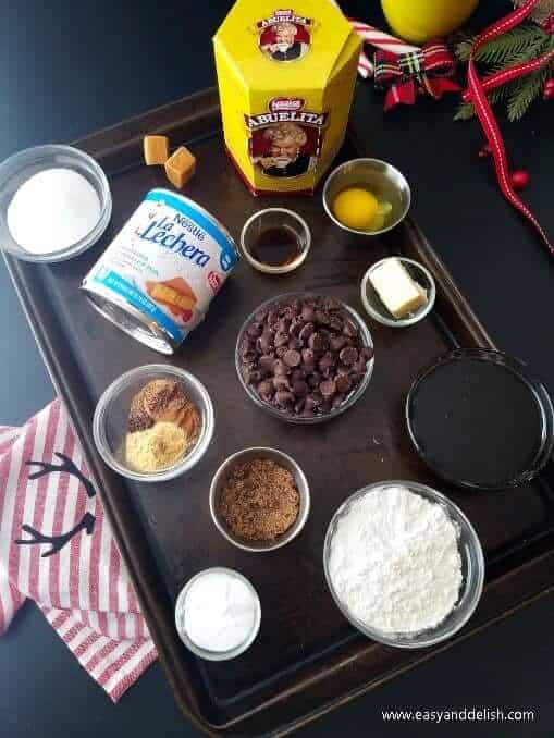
**Question:** Calculate the distance from the glass bowl of chocolate chips at (304, 357) to the glass bowl of flour at (404, 563). (in cm)
**Answer:** approx. 16.4 centimetres

**Question:** Jaw opening for the glass bowl of ground spice at (154, 422) (cm)?
**Answer:** approx. 9.2 centimetres

**Question:** To grasp the glass bowl of chocolate chips at (304, 357), what opening width is needed (cm)?
**Answer:** approx. 10.2 centimetres

